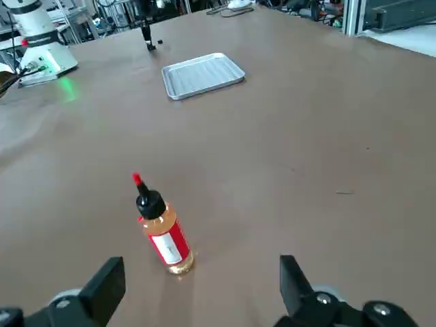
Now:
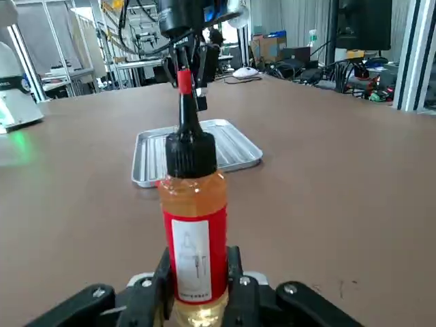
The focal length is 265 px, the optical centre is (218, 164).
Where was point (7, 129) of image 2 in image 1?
[57, 75]
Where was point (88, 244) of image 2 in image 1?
[156, 125]
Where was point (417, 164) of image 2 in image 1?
[333, 71]
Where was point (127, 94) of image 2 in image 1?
[136, 35]
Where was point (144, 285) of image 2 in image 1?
on the gripper
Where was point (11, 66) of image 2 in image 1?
[48, 22]
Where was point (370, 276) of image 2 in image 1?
[283, 119]
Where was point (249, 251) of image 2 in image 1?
[233, 118]
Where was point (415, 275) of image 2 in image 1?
[301, 116]
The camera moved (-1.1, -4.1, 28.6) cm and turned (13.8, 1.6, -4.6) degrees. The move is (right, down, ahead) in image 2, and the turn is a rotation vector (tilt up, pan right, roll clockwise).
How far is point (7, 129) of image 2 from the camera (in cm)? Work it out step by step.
Same point in image 1: (57, 75)
Lens distortion: small
With the camera's turn undone = (57, 75) rotated by (-13.8, -1.6, 4.6) degrees = (61, 129)
Shift in x = 61 − 7 = 54 px
Pixels from centre = 61 − 218 = -157 px
Depth = (focal length × move right − pixels from centre × move ahead) / shift = (265 × (-1.1) − (-157) × 28.6) / 54 = (-291.5 − (-4490.2)) / 54 = 4198.7 / 54 = 77.8 cm
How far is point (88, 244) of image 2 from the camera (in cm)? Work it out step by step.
Same point in image 1: (156, 125)
Lens distortion: small
With the camera's turn undone = (156, 125) rotated by (-13.8, -1.6, 4.6) degrees = (149, 184)
Shift in x = 149 − 88 = 61 px
Pixels from centre = 149 − 218 = -69 px
Depth = (focal length × move right − pixels from centre × move ahead) / shift = (265 × (-1.1) − (-69) × 28.6) / 61 = (-291.5 − (-1973.4)) / 61 = 1681.9 / 61 = 27.6 cm
